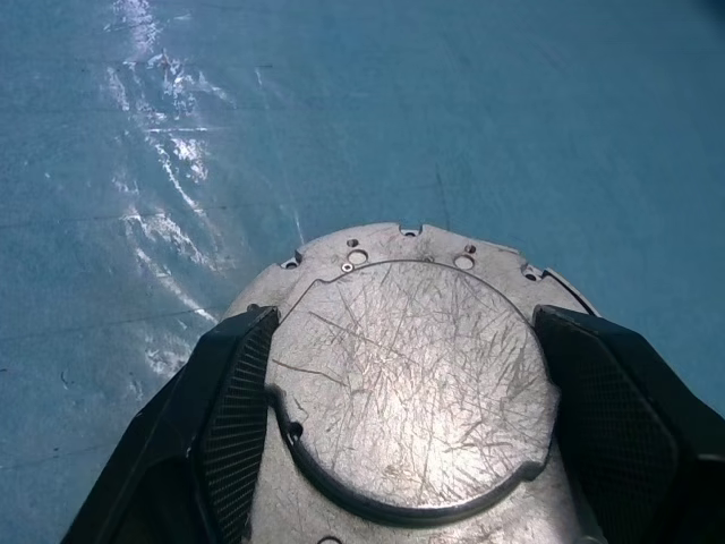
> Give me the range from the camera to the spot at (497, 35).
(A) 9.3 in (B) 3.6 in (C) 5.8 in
(A)
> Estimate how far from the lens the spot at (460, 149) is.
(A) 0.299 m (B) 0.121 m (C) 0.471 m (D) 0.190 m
(D)
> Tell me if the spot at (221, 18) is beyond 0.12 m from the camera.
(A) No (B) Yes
(B)
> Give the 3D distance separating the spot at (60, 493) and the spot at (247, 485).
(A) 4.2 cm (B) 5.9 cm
(B)
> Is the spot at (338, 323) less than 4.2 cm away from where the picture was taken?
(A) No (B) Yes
(A)
